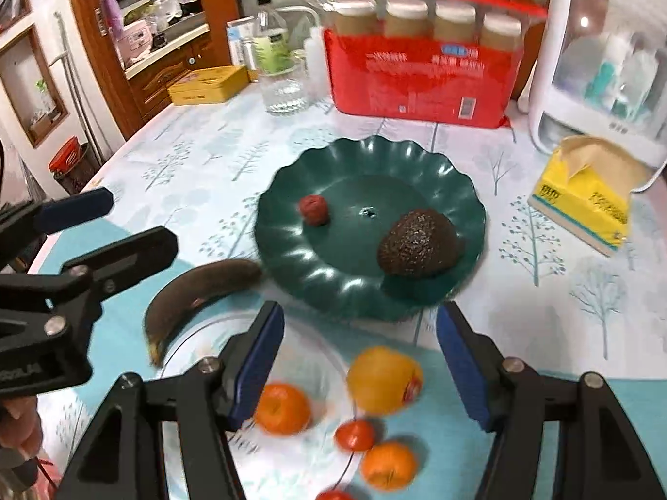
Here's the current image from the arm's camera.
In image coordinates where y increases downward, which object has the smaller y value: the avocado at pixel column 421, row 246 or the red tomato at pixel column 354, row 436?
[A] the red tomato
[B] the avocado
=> B
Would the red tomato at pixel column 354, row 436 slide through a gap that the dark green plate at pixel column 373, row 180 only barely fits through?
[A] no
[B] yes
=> B
